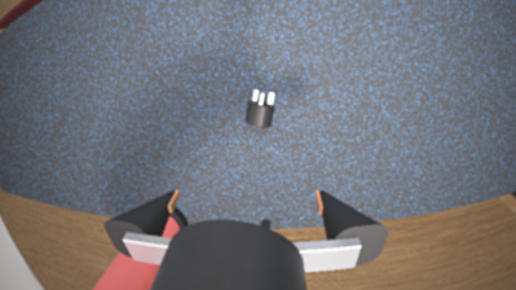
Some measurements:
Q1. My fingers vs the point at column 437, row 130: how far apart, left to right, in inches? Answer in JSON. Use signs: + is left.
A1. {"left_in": -11.3}

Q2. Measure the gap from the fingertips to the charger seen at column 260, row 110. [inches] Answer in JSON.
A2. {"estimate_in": 7.8}

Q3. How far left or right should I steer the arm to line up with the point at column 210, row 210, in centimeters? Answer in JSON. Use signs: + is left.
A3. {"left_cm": 9.4}

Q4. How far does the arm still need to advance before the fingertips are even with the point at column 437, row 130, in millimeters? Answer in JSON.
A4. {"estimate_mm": 205}

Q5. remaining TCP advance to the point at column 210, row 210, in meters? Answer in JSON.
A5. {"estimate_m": 0.217}

